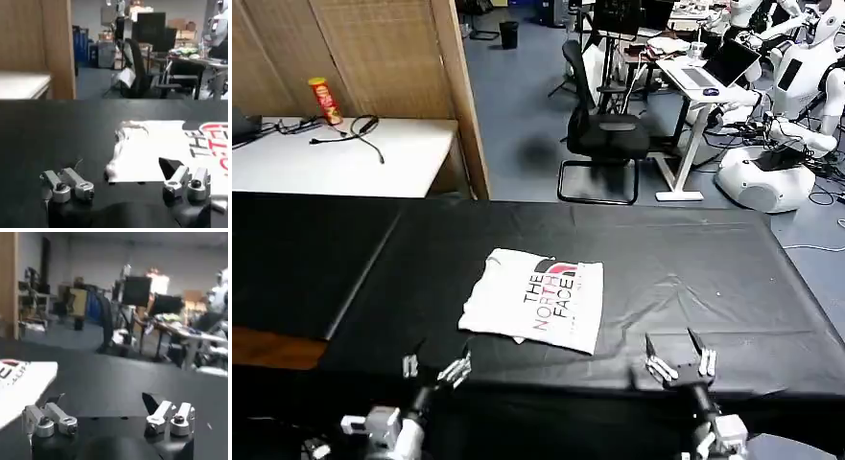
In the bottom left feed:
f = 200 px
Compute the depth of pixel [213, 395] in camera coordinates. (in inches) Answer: Around 20.1 in.
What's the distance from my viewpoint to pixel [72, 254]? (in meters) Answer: About 6.687 m.
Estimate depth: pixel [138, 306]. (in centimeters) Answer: Around 247.0 cm.
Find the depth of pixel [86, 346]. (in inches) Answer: The depth is 155.2 in.
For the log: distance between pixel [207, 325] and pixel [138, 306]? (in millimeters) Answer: Best guess: 878 mm.
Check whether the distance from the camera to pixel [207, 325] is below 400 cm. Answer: Yes
